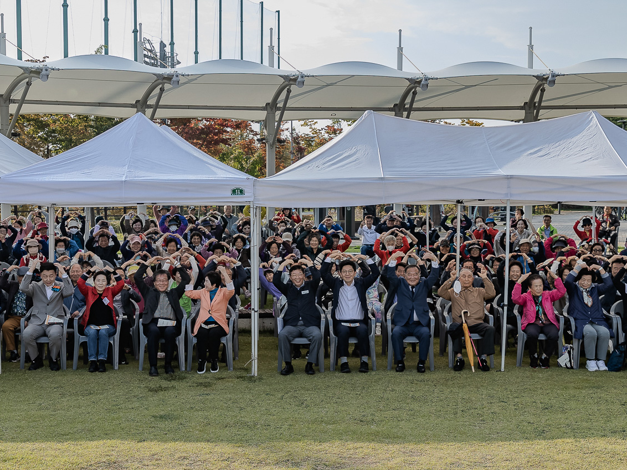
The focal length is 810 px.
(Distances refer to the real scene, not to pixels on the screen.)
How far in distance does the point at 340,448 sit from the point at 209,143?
2863cm

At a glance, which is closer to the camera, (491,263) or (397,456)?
(397,456)

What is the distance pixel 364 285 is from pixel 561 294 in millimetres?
2090

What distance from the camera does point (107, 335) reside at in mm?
8205

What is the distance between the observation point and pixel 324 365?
8445 mm

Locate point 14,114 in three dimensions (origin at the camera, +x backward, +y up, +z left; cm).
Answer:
(-1645, 249, 621)

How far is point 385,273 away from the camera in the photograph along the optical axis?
28.2 feet

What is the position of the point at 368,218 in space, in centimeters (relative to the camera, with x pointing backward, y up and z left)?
(-1569, 31, -105)

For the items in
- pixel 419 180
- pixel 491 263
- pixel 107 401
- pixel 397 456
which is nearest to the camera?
pixel 397 456

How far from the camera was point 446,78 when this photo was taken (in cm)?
1633

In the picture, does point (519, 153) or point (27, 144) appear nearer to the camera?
point (519, 153)

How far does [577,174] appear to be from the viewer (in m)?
8.42

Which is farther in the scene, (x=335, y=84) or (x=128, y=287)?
(x=335, y=84)

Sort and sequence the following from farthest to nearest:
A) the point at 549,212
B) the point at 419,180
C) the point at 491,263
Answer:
the point at 549,212
the point at 491,263
the point at 419,180

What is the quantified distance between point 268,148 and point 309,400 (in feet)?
37.0

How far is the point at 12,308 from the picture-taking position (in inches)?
335

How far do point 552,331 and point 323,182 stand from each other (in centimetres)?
282

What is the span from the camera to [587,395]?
7.27 metres

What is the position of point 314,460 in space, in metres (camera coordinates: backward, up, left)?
(-5.37, -1.50, 0.00)

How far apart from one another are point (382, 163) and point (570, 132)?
2.35m

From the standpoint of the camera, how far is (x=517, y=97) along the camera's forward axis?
1844 centimetres

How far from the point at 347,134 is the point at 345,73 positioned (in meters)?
6.86

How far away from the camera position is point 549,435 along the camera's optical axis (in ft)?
19.7
